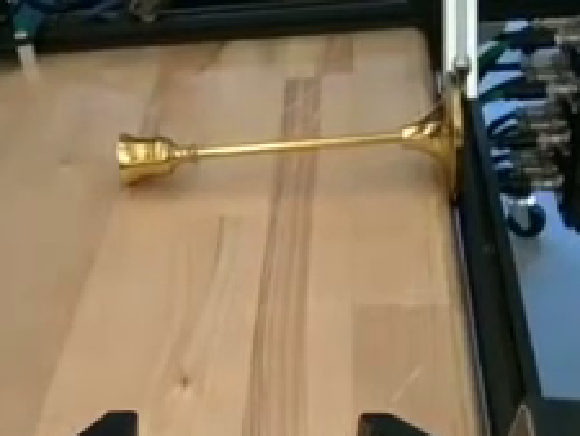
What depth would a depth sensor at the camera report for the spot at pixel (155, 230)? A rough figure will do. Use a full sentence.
In this image, the depth of the spot at pixel (155, 230) is roughly 0.48 m.
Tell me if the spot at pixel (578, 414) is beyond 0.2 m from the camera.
Yes.
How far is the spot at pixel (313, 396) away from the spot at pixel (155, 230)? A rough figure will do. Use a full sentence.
The actual distance between the spot at pixel (313, 396) and the spot at pixel (155, 230) is close to 0.15 m.
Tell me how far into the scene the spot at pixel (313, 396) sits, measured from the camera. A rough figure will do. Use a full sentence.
The spot at pixel (313, 396) lies at roughly 0.37 m from the camera.
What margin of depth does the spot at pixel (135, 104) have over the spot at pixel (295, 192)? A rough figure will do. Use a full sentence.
The spot at pixel (135, 104) is more remote from the camera than the spot at pixel (295, 192) by 0.10 m.
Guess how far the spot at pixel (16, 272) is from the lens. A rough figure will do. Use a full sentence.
Along the camera's viewing axis, the spot at pixel (16, 272) is 0.45 m out.
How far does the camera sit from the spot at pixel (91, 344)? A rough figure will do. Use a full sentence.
The distance between the camera and the spot at pixel (91, 344) comes out to 0.41 m.
